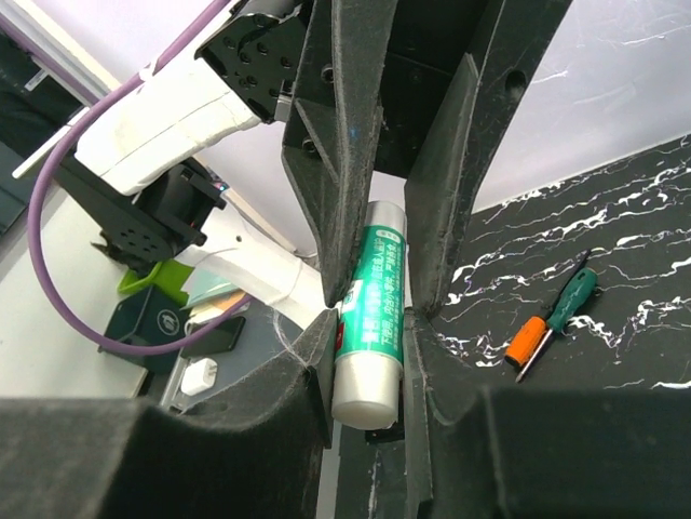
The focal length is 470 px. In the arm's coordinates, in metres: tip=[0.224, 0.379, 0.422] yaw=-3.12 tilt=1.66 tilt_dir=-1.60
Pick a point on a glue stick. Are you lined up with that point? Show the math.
Glue stick: at (367, 348)
Going straight down, the gripper lands at: (371, 319)
Error right in the image ≈ 0.007 m
Error up in the image ≈ -0.021 m
Image right, in the arm's axes = (cos(yaw), sin(yaw)) = (cos(-3.12), sin(-3.12)) = (-1.000, -0.022)
Image up, in the arm's axes = (-sin(yaw), cos(yaw)) = (0.022, -1.000)
Move = error right × image right + error up × image up = 0.007 × (-1.000, -0.022) + (-0.021) × (0.022, -1.000) = (-0.007, 0.021) m
Goal = tip + move = (0.224, 0.379) + (-0.007, 0.021) = (0.217, 0.400) m
Length of the move = √((-0.007)² + 0.021²) = 0.022 m
Lined up (within 0.02 m)? 0.022 ≥ 0.02, so no
